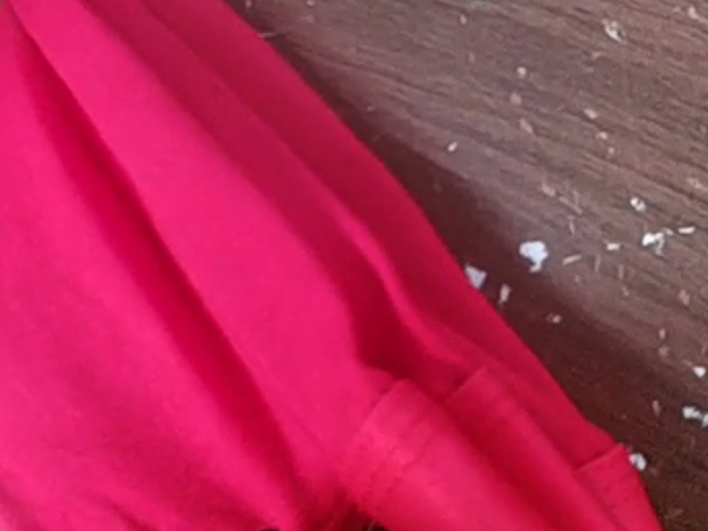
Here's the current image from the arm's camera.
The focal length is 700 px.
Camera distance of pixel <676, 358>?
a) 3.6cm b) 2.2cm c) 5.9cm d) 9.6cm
d
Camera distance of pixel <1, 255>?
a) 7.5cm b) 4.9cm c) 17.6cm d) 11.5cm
d
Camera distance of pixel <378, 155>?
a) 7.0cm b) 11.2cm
b
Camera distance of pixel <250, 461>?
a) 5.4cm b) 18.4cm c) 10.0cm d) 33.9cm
c
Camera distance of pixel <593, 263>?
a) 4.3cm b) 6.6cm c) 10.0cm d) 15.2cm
c
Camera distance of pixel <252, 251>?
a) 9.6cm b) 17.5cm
a
